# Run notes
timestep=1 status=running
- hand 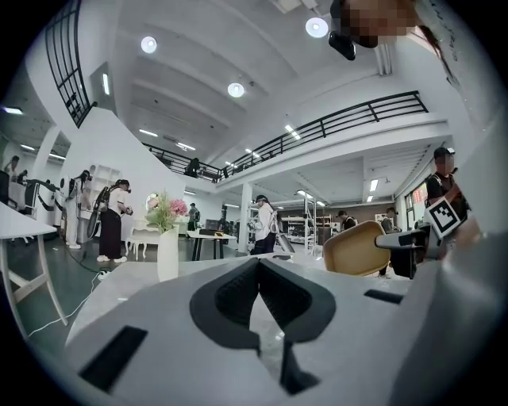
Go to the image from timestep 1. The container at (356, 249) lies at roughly 0.2 m from the camera.
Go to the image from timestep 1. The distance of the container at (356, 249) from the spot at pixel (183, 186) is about 3.8 m.
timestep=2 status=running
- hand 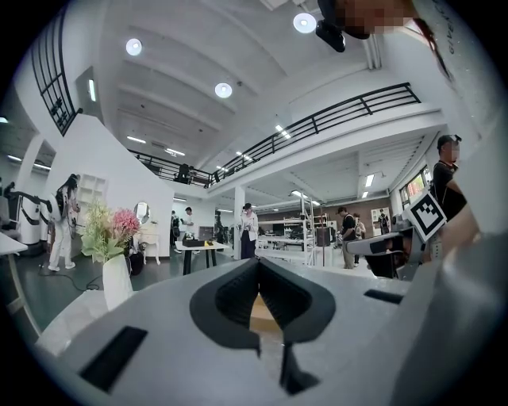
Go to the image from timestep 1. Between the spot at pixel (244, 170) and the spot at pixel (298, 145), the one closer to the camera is the spot at pixel (298, 145).
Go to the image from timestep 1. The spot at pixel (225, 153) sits 5.5 m from the camera.
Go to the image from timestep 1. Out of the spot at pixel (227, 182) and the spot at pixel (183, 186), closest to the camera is the spot at pixel (183, 186).
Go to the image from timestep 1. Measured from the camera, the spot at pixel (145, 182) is 2.4 m away.
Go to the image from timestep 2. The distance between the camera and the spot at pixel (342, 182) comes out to 3.8 m.
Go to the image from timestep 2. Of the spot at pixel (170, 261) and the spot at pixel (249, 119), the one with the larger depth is the spot at pixel (249, 119).
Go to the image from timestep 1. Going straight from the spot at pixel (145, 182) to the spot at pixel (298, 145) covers 4.1 m.
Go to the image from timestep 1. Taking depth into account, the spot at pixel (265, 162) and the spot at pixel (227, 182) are 1.9 m apart.
